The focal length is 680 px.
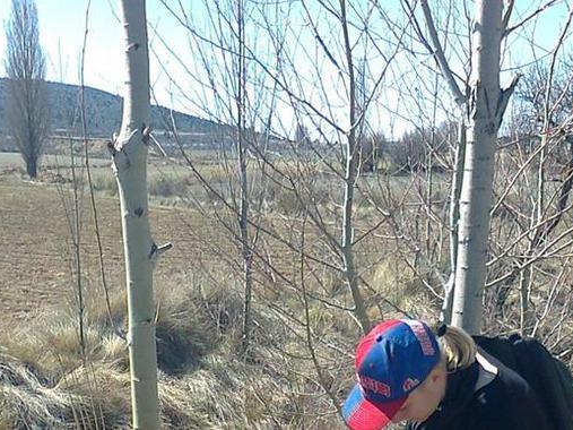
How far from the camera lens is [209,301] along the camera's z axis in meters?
6.40

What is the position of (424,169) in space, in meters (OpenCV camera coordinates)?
(0.87, -0.29, 4.42)

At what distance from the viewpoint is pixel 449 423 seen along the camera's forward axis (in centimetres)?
165

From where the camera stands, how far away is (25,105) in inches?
1241

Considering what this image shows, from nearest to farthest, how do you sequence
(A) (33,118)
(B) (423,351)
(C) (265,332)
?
(B) (423,351) → (C) (265,332) → (A) (33,118)

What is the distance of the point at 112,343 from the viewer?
535cm

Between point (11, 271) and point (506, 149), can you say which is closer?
point (506, 149)

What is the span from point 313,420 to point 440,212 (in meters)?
1.57

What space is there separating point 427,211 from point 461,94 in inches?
50.2

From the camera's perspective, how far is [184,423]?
182 inches

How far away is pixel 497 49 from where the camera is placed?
6.91ft

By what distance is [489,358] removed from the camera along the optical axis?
69.4 inches

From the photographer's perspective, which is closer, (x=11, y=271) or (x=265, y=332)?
(x=265, y=332)

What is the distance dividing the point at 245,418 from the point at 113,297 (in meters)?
2.48

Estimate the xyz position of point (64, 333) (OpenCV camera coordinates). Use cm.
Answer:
(-182, 97, 545)

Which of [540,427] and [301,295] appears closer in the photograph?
[540,427]

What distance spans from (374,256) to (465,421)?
4415 millimetres

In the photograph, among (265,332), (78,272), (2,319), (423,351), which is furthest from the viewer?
(2,319)

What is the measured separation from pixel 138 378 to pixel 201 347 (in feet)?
12.5

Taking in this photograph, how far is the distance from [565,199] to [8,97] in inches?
1381

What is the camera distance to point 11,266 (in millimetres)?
13566

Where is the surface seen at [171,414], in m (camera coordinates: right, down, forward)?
(-0.80, 1.39, 4.69)

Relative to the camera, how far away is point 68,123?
2964 mm
